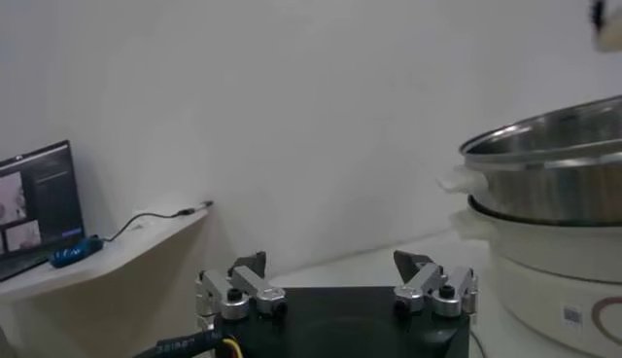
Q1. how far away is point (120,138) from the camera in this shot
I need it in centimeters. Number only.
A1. 79.6

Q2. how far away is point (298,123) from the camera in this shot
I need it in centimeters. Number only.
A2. 72.9

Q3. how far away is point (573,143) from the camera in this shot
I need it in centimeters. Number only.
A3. 46.5

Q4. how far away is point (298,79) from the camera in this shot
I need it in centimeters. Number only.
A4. 71.2

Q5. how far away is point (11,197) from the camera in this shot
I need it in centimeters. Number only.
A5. 80.5

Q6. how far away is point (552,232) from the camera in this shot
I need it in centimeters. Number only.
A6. 29.3

